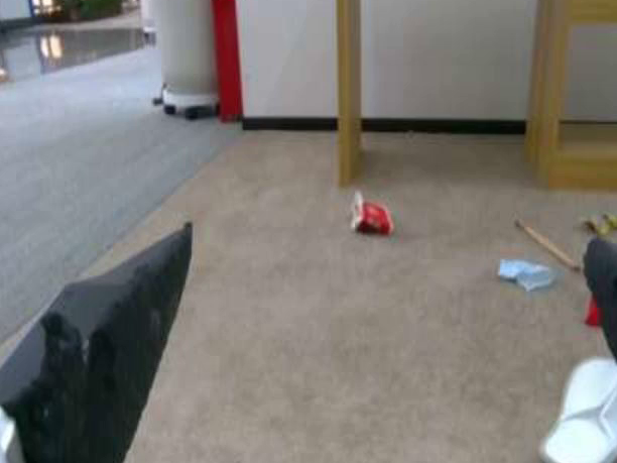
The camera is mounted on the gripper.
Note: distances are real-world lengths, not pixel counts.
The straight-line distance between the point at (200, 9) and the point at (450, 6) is 1.12 meters.
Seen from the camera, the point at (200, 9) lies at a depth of 2.30 meters.
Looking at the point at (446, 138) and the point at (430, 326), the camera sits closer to the point at (430, 326).
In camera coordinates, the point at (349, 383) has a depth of 0.81 meters.
